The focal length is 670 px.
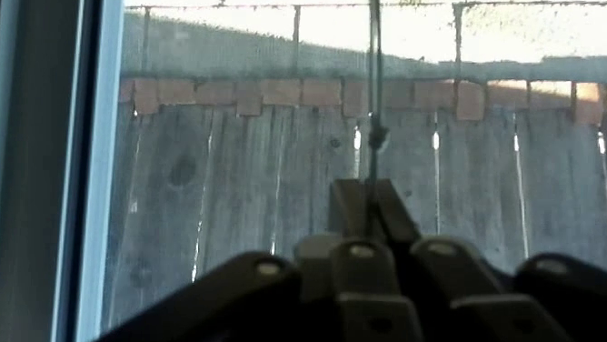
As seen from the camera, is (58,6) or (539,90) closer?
(58,6)

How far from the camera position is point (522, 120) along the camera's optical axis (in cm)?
152.4

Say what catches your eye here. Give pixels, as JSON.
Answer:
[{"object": "small dark knot", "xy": [377, 137]}]

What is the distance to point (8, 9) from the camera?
208 mm

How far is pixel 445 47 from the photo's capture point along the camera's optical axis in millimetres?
1551

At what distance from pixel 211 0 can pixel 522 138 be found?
78.7cm

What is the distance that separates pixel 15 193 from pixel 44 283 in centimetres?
3.1

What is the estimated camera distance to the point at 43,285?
0.208m

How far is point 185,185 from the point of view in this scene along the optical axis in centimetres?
156.1

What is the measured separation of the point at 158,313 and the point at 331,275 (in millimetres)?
34

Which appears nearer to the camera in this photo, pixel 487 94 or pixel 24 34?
pixel 24 34

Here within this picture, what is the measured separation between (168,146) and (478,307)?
1.509 meters

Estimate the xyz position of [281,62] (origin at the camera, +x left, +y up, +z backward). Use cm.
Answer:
(5.5, 25.9, -158.0)

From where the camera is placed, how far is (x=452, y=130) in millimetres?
1527

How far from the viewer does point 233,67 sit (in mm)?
1581

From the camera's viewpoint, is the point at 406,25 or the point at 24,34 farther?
the point at 406,25

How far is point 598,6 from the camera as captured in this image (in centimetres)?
155.1

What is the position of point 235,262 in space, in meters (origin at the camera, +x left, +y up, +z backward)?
(0.012, -0.017, -0.122)
